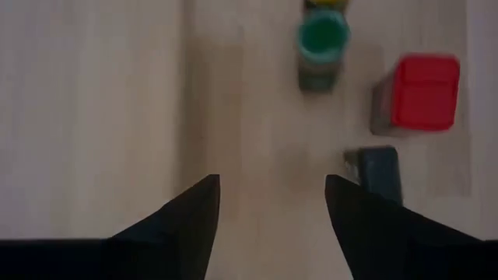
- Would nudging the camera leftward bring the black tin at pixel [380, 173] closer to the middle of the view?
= no
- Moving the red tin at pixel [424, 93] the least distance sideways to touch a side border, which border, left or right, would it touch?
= right
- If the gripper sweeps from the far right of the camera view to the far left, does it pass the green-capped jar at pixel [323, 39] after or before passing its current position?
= before
